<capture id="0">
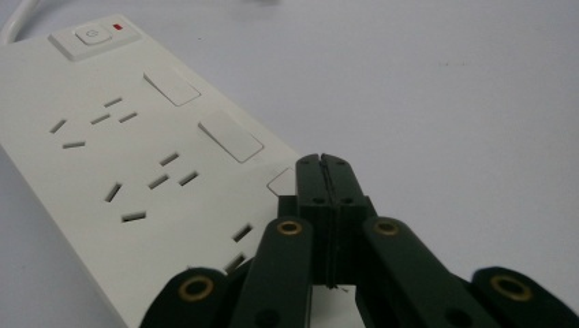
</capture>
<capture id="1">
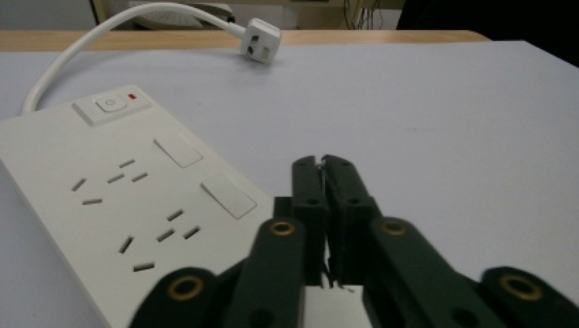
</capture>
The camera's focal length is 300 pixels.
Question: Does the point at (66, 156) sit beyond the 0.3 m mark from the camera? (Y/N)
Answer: N

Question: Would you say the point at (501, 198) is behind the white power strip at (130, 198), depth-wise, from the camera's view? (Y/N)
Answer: Y

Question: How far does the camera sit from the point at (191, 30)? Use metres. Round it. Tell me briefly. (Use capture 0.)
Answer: The depth of the point at (191, 30) is 0.22 m.

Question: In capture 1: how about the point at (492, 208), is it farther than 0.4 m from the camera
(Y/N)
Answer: N

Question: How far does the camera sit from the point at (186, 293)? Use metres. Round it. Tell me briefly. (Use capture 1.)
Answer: The scene depth at the point at (186, 293) is 0.06 m.

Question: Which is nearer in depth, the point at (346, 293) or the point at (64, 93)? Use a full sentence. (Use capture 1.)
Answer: When the point at (346, 293) and the point at (64, 93) are compared by distance to the camera, the closer is the point at (346, 293).

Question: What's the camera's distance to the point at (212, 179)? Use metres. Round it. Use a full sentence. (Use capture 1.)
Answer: Measured from the camera, the point at (212, 179) is 0.16 m away.

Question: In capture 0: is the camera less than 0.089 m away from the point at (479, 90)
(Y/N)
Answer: N

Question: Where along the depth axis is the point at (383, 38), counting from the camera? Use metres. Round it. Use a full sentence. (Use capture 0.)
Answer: Along the camera's viewing axis, the point at (383, 38) is 0.25 m out.

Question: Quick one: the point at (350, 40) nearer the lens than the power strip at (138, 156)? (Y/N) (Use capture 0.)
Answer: N

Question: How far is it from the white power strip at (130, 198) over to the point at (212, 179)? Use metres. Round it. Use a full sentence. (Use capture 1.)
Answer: The white power strip at (130, 198) and the point at (212, 179) sit about 0.04 m from each other.

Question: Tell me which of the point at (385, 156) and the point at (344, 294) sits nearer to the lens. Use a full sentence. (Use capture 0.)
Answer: Of the point at (344, 294) and the point at (385, 156), the one nearer the lens is the point at (344, 294).

